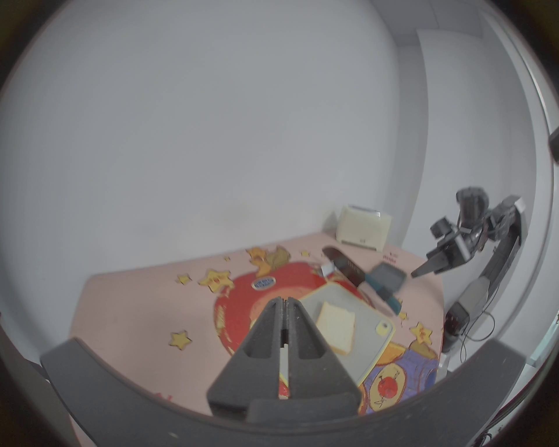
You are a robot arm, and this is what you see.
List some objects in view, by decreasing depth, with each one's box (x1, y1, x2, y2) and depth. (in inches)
white toaster: [336, 205, 392, 252], 23.6 in
knife: [323, 246, 401, 315], 14.5 in
bread slice: [316, 302, 355, 355], 9.6 in
gray cutting board: [280, 283, 395, 385], 9.1 in

